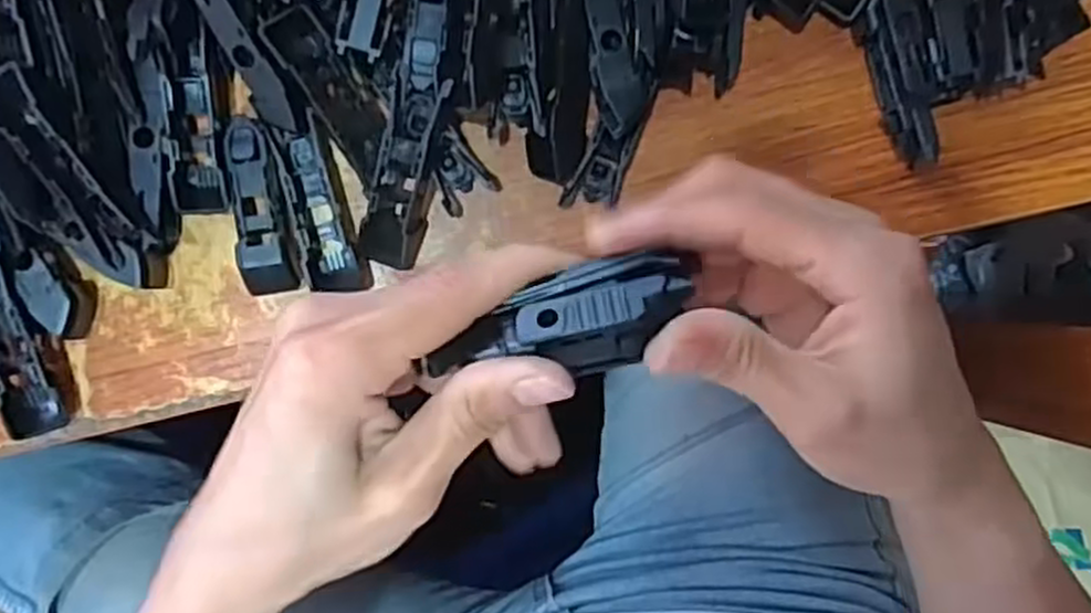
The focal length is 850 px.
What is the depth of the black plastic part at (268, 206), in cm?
30.2
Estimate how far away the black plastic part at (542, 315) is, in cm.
22.6
